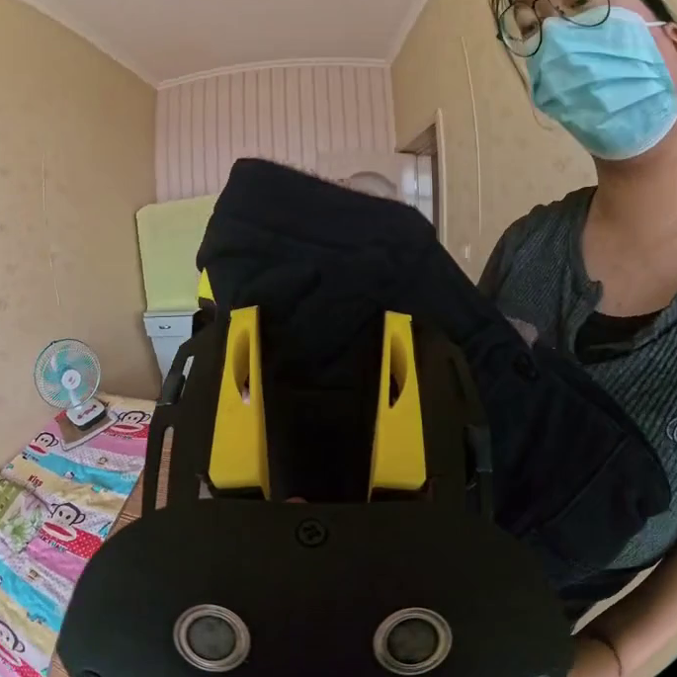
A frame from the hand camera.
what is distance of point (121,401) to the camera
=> 120.5 centimetres
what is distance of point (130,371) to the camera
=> 168.0 centimetres
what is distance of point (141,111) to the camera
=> 145.3 centimetres
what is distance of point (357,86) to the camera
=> 169.8 centimetres
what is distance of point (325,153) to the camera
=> 189.7 centimetres
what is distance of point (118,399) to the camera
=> 122.0 centimetres
